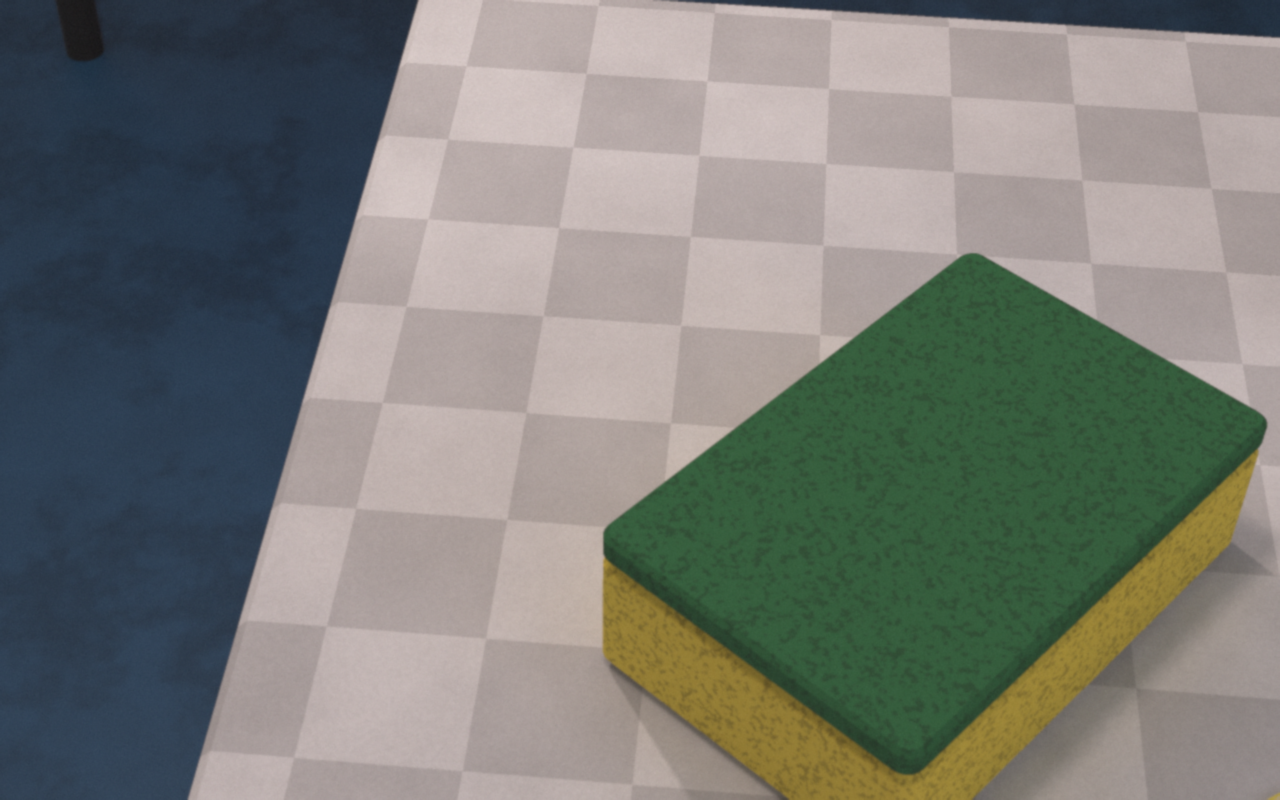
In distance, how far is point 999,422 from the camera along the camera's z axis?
0.363 metres

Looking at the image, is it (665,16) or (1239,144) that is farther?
(665,16)

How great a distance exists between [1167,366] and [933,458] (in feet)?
0.165

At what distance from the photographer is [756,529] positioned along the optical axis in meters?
0.344

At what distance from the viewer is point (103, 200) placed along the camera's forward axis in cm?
144.1

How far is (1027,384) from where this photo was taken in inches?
14.56

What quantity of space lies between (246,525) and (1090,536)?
936 mm

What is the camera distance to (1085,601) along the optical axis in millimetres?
335

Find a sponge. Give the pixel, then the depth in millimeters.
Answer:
(926, 542), 343 millimeters

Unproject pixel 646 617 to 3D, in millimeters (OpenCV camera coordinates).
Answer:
(1, 36, 346)

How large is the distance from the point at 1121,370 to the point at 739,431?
7.1cm

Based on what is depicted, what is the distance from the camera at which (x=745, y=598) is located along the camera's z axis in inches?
13.13

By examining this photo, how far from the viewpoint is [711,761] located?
351mm

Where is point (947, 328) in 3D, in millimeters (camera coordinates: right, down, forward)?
(56, -13, 380)

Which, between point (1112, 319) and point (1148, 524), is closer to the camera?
point (1148, 524)

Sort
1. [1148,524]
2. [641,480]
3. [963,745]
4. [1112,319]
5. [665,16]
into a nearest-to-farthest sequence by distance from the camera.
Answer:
[963,745] < [1148,524] < [641,480] < [1112,319] < [665,16]

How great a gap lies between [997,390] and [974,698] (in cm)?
6.9

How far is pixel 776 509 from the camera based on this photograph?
13.68 inches
